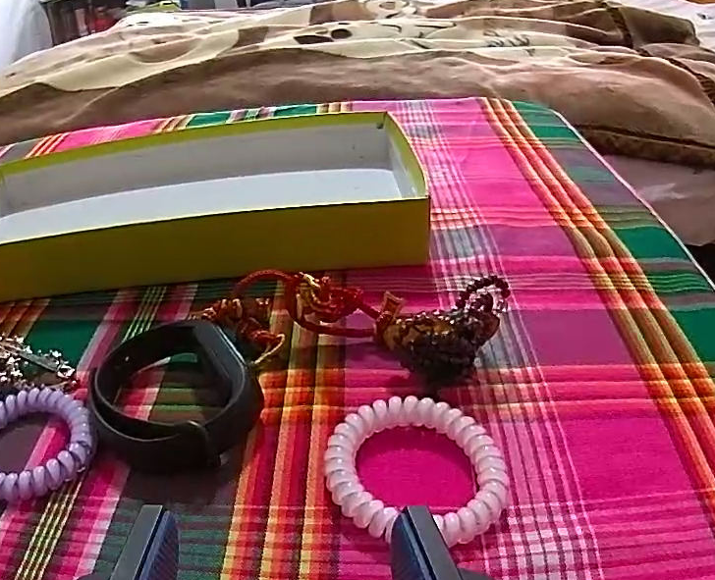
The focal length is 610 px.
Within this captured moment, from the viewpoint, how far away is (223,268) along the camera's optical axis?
0.269 m

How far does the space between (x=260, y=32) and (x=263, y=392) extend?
3.819 feet

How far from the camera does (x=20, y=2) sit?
85.25 inches

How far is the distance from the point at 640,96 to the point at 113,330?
888 millimetres

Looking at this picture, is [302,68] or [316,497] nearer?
[316,497]

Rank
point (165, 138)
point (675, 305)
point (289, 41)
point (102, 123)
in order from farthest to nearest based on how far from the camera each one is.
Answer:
point (289, 41) > point (102, 123) > point (165, 138) > point (675, 305)

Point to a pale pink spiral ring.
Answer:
(417, 464)

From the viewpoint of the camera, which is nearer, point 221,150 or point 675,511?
point 675,511

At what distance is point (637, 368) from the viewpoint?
0.211 metres

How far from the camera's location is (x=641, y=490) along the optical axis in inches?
6.39

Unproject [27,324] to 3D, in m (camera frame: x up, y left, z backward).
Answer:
(-0.013, 0.151, -0.250)

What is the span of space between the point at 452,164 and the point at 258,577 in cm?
30.6

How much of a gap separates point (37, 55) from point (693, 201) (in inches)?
53.04

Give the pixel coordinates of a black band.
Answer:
(177, 405)

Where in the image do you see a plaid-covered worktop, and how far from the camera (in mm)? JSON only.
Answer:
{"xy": [629, 499], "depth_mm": 160}

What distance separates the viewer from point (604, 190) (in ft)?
1.153

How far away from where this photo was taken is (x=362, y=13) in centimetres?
143.6

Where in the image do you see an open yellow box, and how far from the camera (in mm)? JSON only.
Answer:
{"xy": [167, 248], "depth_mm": 260}

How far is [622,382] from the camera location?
0.205m

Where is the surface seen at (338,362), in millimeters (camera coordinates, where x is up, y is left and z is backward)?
(-26, 7, -218)

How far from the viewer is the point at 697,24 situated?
4.385 feet

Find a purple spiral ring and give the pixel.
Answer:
(27, 445)
